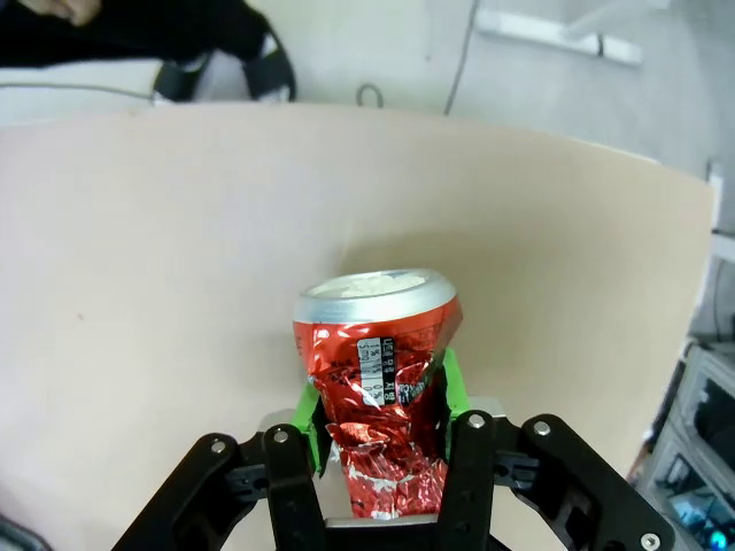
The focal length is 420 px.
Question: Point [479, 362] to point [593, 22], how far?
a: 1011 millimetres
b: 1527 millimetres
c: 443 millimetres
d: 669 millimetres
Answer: a

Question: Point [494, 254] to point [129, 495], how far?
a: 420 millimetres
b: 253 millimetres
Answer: b

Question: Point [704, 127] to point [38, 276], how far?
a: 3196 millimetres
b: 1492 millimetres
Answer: b

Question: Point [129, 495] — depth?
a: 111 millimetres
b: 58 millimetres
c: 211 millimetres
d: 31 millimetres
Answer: c

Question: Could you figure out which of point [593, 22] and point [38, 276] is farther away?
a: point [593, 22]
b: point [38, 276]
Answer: a

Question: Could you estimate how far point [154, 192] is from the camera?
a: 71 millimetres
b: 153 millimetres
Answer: b

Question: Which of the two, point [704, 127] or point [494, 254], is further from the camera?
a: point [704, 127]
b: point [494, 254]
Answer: a

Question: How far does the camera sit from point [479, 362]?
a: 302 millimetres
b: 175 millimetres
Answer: b

